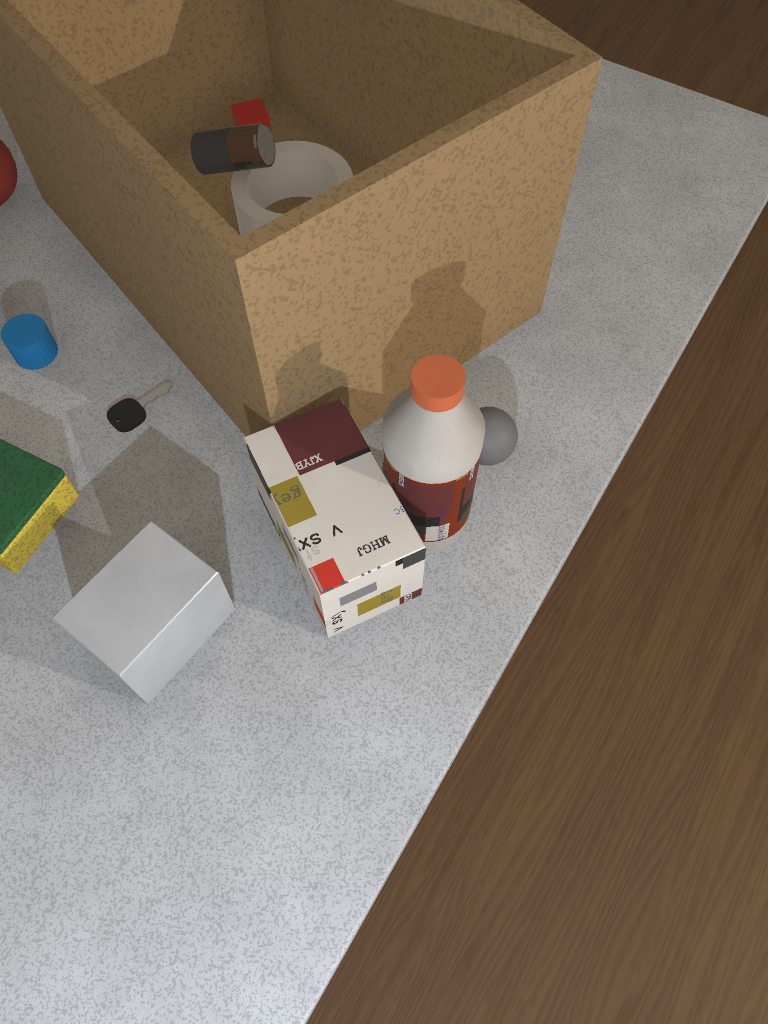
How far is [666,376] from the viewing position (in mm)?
644

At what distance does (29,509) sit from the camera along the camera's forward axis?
21.56 inches

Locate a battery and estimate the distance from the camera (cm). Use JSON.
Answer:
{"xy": [233, 149], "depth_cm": 65.1}

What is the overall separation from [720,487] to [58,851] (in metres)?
1.151

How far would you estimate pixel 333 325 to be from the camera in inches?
19.61

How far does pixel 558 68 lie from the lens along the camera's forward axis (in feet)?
1.558

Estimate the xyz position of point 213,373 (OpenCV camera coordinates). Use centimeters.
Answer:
(-12.3, -10.0, 58.5)

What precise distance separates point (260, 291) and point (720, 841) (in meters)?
0.990

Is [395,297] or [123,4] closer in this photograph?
[395,297]

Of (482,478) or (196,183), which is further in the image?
(196,183)

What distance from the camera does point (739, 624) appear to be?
1216mm

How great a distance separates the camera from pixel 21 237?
716mm

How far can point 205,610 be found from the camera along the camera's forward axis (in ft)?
1.681

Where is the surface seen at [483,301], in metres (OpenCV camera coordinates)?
(0.073, -0.155, 0.598)

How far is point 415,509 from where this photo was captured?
52.0 cm

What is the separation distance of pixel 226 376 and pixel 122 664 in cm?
20.6

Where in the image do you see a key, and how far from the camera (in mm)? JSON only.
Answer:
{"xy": [133, 410], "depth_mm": 625}

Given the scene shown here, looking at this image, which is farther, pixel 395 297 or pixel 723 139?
pixel 723 139

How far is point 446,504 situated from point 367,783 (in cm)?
17.9
